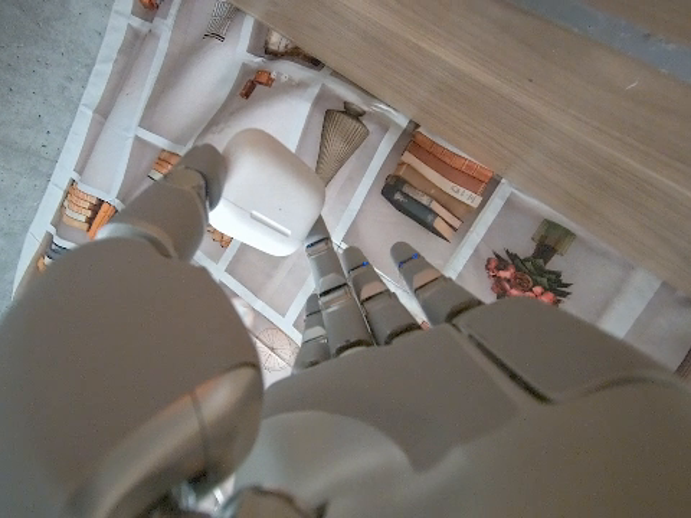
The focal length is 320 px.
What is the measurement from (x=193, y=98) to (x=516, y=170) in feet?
1.884

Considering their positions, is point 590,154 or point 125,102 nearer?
point 590,154

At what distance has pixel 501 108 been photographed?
33.9 cm

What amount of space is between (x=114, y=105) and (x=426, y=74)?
67.3cm

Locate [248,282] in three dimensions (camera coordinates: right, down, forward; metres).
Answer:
(-0.171, 0.038, 0.536)

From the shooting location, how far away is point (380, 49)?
387 mm

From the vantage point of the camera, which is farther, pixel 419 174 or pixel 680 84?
pixel 419 174

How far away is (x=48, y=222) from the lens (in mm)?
704

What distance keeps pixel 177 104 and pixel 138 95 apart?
4.06 inches

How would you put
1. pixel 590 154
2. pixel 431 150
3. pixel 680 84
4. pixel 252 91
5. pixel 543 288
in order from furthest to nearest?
pixel 252 91 → pixel 431 150 → pixel 543 288 → pixel 590 154 → pixel 680 84

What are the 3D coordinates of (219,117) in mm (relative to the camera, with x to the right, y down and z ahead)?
(-239, -245, 581)

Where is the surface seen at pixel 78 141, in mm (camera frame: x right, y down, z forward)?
(-638, -258, 691)

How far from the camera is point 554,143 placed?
0.333 metres

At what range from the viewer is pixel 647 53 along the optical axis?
20.9 centimetres

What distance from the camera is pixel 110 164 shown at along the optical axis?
0.656 m

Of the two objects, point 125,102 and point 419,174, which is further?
point 125,102

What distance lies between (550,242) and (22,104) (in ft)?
3.469

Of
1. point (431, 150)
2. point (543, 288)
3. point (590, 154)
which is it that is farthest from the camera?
point (431, 150)

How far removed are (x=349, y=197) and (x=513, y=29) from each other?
29.8 centimetres

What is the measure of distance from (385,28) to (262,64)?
0.317 metres

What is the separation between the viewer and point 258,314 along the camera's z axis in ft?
1.746

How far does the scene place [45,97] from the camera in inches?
26.47

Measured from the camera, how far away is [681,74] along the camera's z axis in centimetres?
20.8
